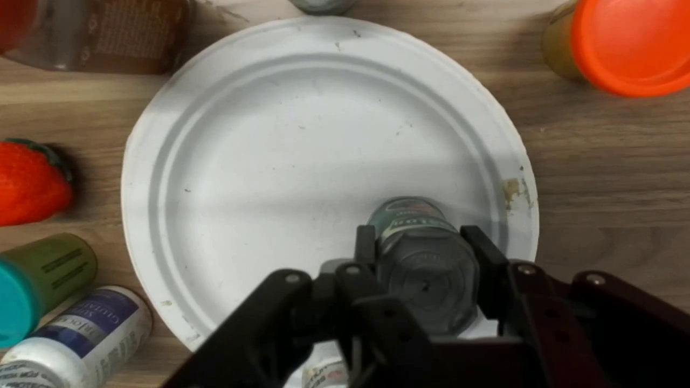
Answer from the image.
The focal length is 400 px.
The depth at the point at (179, 315) is 233 mm.
The distance from the cylindrical bottle at (426, 288) to the point at (642, 63) is 110 mm.
Ranking the ridged plate at (291, 151) and the point at (642, 63) by depth, the farther comes out as the ridged plate at (291, 151).
The cylindrical bottle at (426, 288) has a depth from the camera of 148 mm.
The camera's distance to the point at (7, 78) comes out to 224 mm.
Seen from the camera, of the point at (249, 19) and the point at (309, 255) the further one is the point at (309, 255).
The point at (79, 316) sits 220 mm from the camera.
The camera is separated from the point at (547, 33) by 180 mm.
